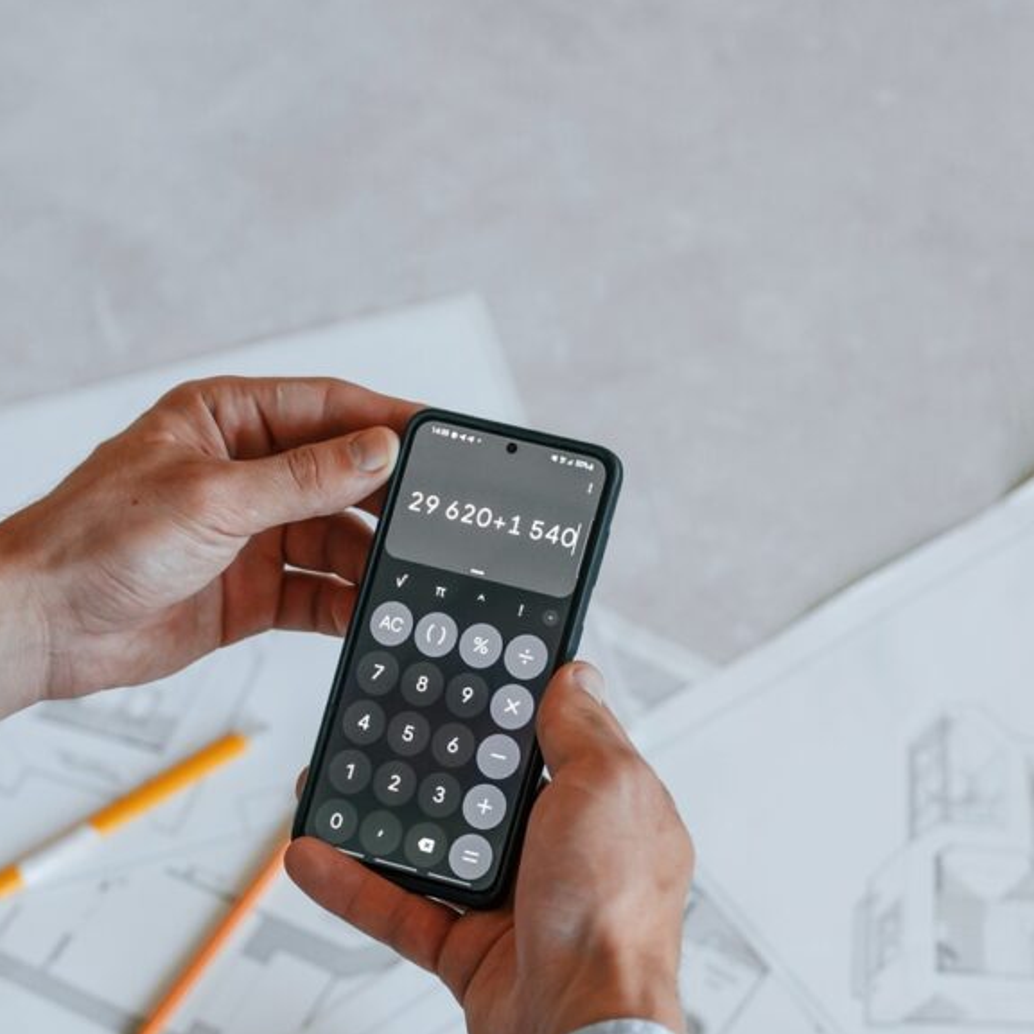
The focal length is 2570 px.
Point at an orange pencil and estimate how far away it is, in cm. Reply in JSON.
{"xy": [210, 948], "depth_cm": 102.2}
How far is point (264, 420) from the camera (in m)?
0.962
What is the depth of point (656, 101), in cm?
122.6
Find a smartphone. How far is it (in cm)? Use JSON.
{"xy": [456, 652], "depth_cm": 93.2}
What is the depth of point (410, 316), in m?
1.164
